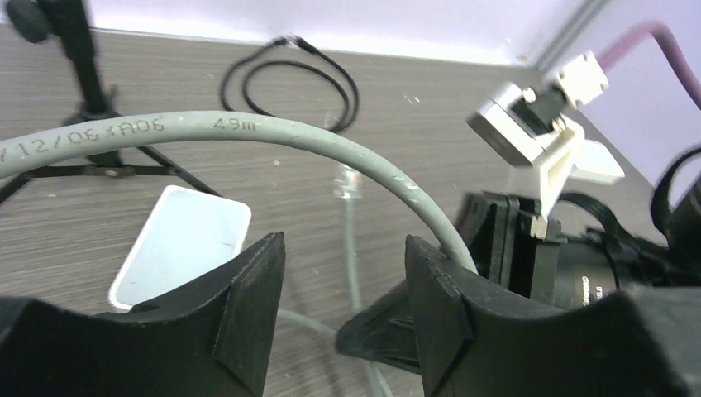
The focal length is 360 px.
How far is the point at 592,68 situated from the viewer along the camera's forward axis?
16.3cm

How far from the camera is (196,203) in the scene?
28.3cm

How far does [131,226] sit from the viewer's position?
0.279 m

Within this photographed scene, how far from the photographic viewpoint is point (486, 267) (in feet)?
0.580

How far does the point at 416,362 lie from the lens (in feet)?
0.646

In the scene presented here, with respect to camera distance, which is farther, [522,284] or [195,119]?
[522,284]

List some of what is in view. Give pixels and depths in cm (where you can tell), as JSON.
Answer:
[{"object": "switch", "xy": [182, 243], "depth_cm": 26.0}, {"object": "cable", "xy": [249, 127]}]

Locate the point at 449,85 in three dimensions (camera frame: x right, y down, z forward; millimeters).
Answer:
(163, -189, 585)

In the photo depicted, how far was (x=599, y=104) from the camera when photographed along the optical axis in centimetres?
69.1

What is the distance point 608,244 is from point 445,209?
22.3cm

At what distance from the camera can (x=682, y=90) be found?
58.3 centimetres

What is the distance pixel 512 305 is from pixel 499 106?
0.444 feet

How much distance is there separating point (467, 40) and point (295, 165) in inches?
18.49

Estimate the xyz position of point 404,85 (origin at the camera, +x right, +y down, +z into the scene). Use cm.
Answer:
(8.3, -17.4, 54.0)

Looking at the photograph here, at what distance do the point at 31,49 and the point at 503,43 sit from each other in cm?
72.6

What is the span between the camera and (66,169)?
0.282 meters

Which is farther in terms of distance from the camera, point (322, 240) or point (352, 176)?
point (322, 240)
